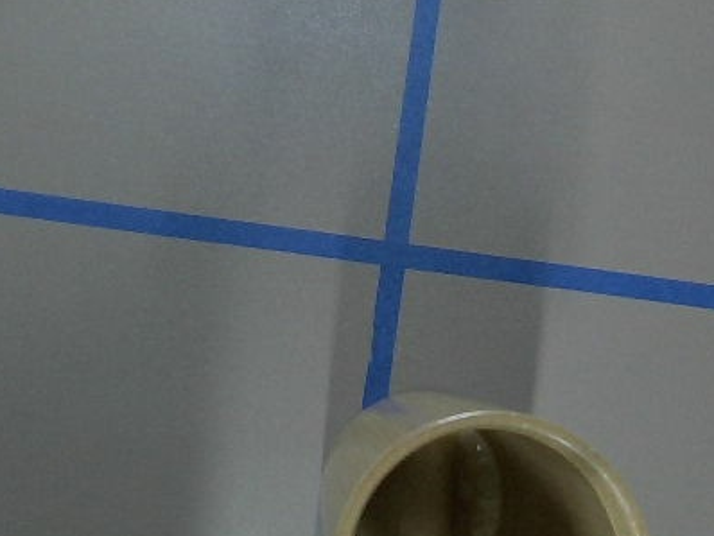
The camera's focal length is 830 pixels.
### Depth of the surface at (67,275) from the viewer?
331 mm.

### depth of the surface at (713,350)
347 mm.

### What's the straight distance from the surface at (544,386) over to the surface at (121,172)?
193 mm.

